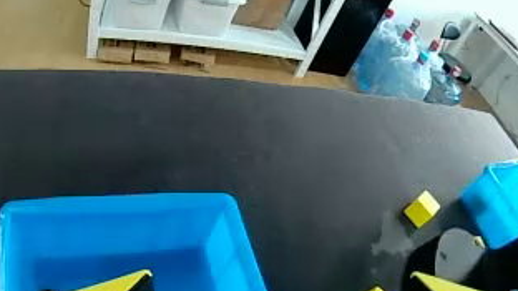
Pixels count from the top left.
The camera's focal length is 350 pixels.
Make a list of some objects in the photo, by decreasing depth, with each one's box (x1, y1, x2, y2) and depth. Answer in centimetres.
large plastic water bottle: [350, 8, 400, 93], 189.9 cm
white storage shelf: [100, 13, 305, 60], 176.7 cm
cardboard box: [96, 40, 134, 65], 142.7 cm
yellow cube: [403, 190, 440, 228], 40.7 cm

